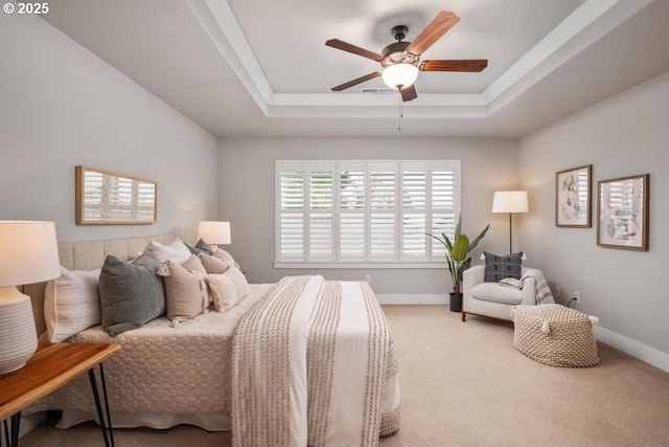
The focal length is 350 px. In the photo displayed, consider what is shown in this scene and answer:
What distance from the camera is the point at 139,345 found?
1.95m

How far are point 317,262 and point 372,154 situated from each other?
1.76m

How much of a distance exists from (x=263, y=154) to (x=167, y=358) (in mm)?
3609

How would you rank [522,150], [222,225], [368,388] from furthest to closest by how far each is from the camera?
[522,150] > [222,225] > [368,388]

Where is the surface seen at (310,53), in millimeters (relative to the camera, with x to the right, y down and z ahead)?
(-212, -1530, 3152)

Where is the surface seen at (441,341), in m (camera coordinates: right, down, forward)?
(1.08, 1.19, 3.52)

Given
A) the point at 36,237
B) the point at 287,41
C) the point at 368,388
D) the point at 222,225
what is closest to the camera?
the point at 36,237

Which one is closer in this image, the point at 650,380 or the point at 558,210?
the point at 650,380

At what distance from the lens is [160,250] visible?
2.64 meters

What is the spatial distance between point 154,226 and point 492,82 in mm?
3854

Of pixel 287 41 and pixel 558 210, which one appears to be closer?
pixel 287 41

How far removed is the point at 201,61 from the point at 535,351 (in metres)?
3.68

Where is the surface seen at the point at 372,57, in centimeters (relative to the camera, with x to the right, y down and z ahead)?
(26, -115, 241)

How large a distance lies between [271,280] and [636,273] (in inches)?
163

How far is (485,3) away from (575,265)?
2983 mm

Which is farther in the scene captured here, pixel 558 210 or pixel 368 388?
pixel 558 210

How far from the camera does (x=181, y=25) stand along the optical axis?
2205 mm

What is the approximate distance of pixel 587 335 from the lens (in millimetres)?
2924

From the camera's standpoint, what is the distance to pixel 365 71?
3510 mm

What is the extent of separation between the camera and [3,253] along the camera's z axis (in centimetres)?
138

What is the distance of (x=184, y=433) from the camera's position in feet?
6.60

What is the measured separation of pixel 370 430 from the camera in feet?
5.90

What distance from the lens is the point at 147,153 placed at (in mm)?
3271
